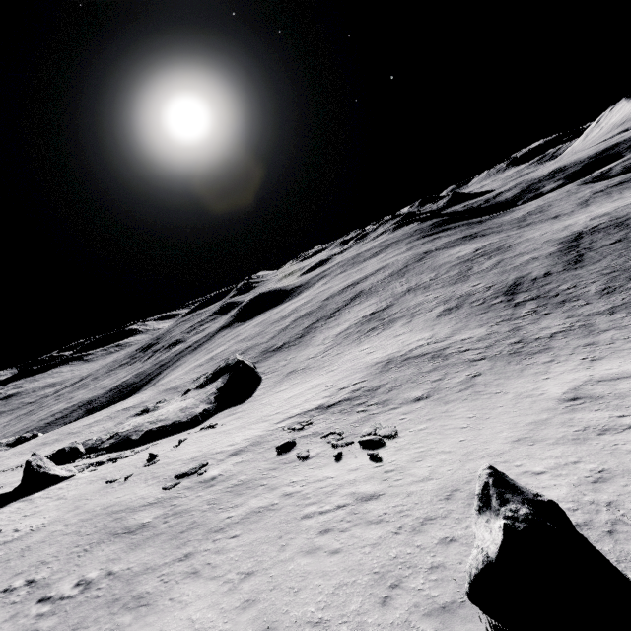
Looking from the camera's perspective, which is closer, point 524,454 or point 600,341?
point 524,454

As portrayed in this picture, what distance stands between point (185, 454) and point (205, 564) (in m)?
14.8

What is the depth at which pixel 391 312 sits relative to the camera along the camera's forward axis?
5266cm

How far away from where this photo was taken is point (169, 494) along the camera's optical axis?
17.5m

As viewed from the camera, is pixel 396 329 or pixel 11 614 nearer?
pixel 11 614

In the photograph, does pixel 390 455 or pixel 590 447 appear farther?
pixel 390 455

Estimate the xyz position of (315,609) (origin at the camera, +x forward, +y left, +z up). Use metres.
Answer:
(8.05, -0.01, -7.51)

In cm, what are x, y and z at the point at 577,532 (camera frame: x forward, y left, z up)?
(659, -547, -454)

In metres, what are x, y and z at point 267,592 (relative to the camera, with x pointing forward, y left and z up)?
(9.02, 1.37, -7.91)

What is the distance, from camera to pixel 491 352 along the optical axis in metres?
24.7

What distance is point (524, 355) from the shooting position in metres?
22.5

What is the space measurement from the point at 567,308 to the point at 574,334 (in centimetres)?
696

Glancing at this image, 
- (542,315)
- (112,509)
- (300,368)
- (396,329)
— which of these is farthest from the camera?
(300,368)

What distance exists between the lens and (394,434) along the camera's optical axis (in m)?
16.9

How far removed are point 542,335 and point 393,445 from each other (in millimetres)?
17540

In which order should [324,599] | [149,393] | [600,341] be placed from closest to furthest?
[324,599]
[600,341]
[149,393]

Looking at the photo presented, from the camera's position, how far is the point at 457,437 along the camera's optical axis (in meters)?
14.9

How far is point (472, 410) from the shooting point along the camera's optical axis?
17266 millimetres

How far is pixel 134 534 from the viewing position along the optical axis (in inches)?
563

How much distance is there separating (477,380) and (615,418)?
8004 mm

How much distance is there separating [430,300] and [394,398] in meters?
30.1

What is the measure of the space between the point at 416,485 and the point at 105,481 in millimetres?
22482

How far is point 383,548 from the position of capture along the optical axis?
9.32 m
